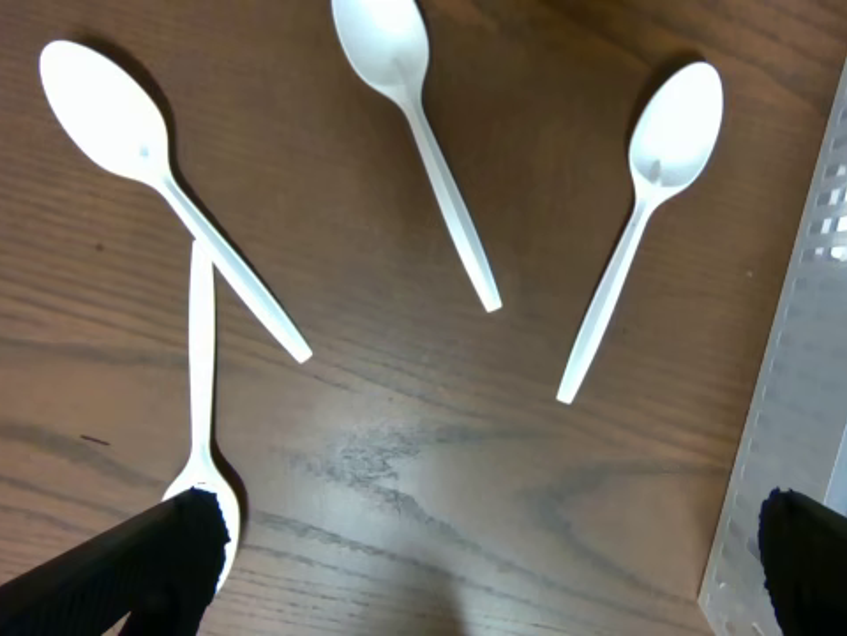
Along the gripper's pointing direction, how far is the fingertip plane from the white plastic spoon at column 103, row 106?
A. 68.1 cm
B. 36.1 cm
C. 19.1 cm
C. 19.1 cm
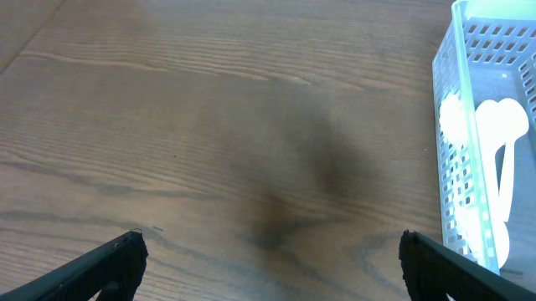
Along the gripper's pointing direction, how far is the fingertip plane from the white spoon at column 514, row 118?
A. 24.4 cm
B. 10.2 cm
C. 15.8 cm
A. 24.4 cm
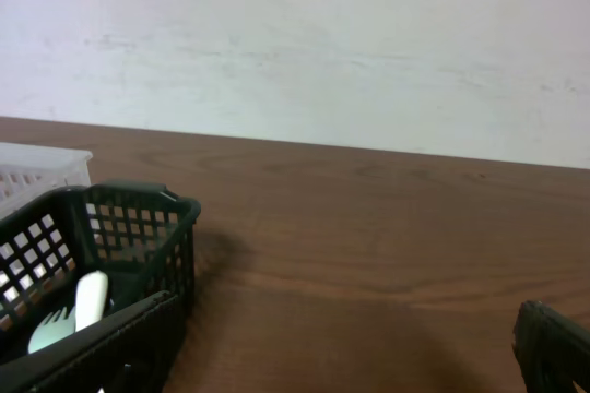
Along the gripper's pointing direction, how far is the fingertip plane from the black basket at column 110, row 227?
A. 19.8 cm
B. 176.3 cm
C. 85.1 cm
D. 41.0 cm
A. 19.8 cm
